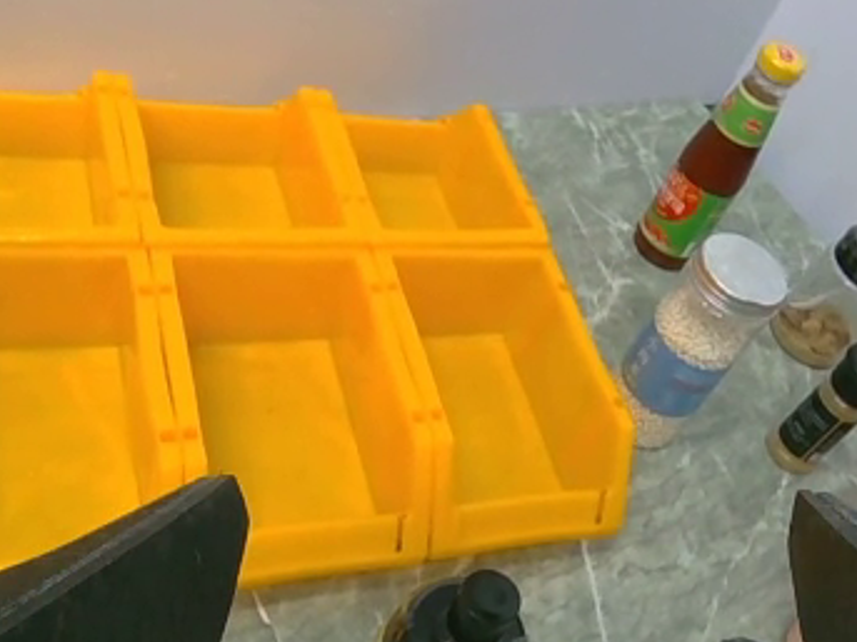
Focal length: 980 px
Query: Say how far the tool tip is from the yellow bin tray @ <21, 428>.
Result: That's about 440 mm.
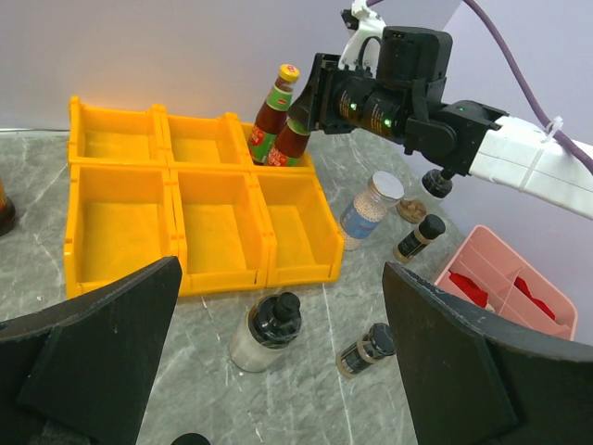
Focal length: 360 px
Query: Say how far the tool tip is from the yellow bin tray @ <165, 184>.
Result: That's about 391 mm.
